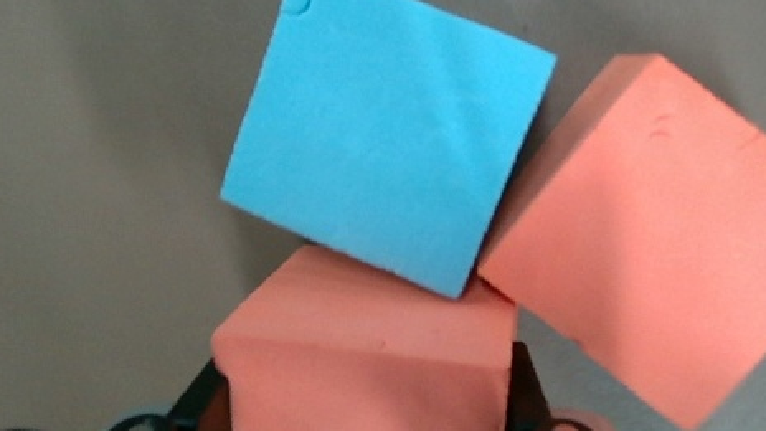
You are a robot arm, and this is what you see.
After a 90-degree counterclockwise rotation of the image, is the pink block at <671, 240> positioned above or below the light blue block at <393, 108>?
above

Would choosing the light blue block at <393, 108> be an error if the request was for whichever of the light blue block at <393, 108> and the pink block at <671, 240> is further right in the image?
yes

Trimming the image from the bottom edge upward, which of the pink block at <671, 240> or the light blue block at <393, 108> stays visible longer?
the light blue block

